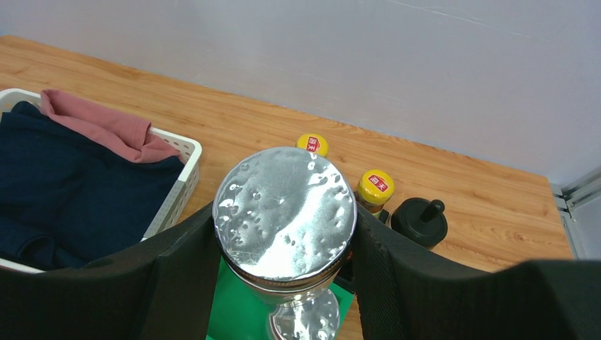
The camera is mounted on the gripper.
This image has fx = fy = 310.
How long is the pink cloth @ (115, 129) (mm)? Approximately 187 millimeters.
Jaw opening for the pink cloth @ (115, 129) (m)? 0.052 meters wide.
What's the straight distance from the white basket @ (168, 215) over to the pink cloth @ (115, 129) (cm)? About 15.2 centimeters apart.
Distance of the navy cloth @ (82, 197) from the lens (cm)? 38.1 centimeters from the camera.
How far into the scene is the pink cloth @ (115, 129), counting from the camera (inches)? It's roughly 16.2 inches from the lens.
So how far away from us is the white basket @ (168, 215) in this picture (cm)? That's 36.2 centimeters.
